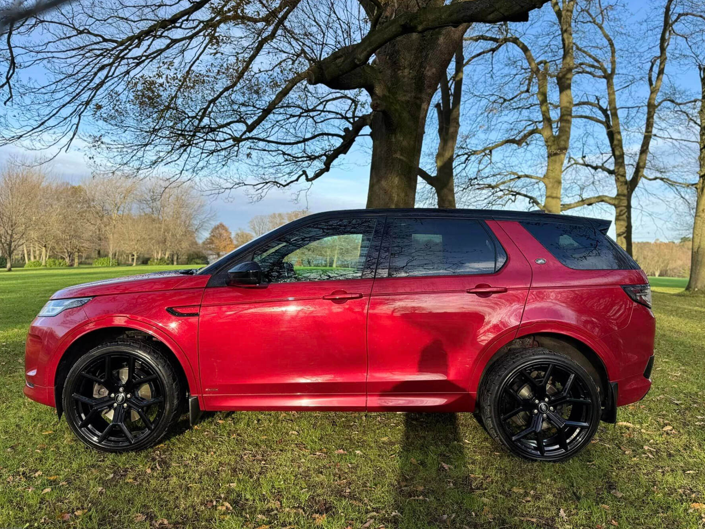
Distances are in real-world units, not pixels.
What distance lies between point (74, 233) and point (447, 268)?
202 ft

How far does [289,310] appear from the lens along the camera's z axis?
10.2ft

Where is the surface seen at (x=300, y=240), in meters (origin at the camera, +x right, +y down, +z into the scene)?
(-0.42, -0.19, 3.44)

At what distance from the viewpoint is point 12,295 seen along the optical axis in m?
15.2

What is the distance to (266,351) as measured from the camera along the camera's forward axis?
3134 mm

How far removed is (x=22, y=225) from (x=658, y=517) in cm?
5042

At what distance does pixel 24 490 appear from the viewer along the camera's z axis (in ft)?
9.00

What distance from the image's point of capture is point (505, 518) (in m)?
2.56

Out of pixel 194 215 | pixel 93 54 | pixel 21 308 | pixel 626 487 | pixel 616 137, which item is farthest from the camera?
pixel 194 215

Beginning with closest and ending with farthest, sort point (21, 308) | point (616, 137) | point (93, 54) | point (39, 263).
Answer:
1. point (93, 54)
2. point (21, 308)
3. point (616, 137)
4. point (39, 263)

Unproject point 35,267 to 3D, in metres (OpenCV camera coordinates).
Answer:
(-35.08, 0.37, 47.38)

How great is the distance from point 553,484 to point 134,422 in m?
3.25

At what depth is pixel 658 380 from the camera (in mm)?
5443

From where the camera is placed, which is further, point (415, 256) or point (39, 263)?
point (39, 263)

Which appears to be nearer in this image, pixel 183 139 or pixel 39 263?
pixel 183 139

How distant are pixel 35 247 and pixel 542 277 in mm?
64258

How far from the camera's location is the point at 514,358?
3180 mm

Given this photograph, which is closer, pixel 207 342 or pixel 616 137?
pixel 207 342

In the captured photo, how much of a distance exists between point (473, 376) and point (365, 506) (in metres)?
1.17

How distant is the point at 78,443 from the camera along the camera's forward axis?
134 inches

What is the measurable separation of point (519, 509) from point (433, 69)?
7.12 metres

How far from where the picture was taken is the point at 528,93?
18.2 meters

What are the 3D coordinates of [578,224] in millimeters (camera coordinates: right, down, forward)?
(1840, -323, 3510)
